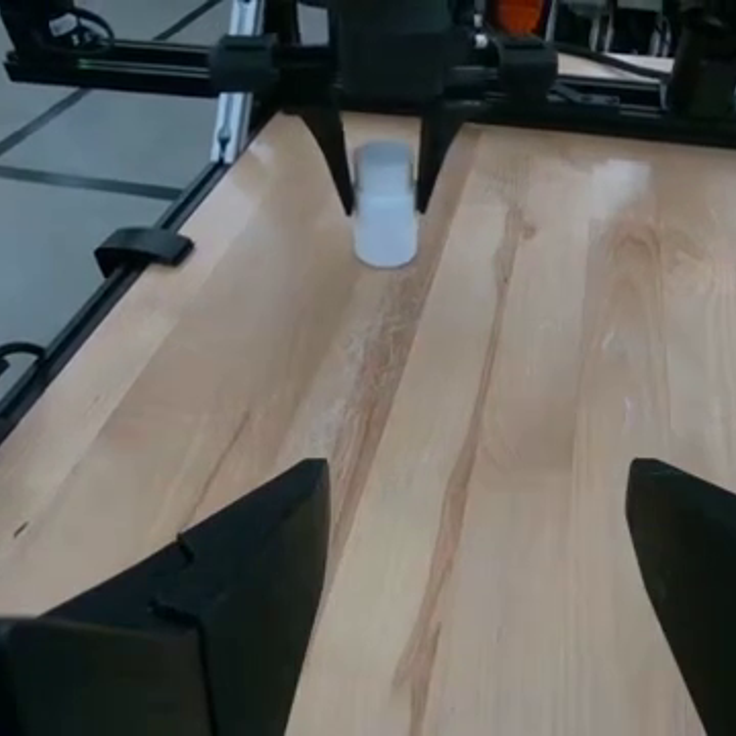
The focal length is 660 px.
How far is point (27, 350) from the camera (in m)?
0.36
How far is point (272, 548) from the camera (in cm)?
7.6
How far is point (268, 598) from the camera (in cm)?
7.5
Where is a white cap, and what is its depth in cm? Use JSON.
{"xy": [383, 156], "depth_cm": 37.4}
